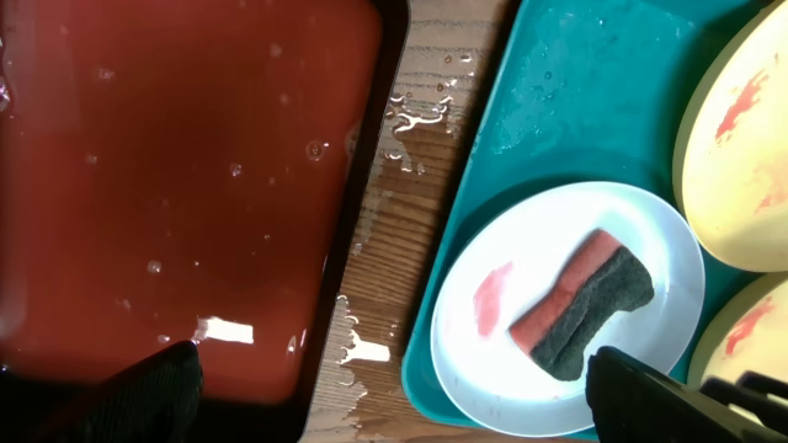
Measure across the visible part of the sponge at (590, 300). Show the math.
Real size ≈ 8.7 cm
Edge pixels: (535, 360), (632, 255)
Apparent size = √((632 - 535)² + (360 - 255)²) = 143 px
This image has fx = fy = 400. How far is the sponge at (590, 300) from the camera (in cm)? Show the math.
Depth = focal length × real size / apparent size = 400 × 8.7 / 143 = 24.3 cm
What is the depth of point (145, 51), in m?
0.19
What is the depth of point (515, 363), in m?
0.28
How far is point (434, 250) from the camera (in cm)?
25.1
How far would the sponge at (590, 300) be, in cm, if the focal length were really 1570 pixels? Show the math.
Depth = focal length × real size / apparent size = 1570 × 8.7 / 143 = 95.5 cm
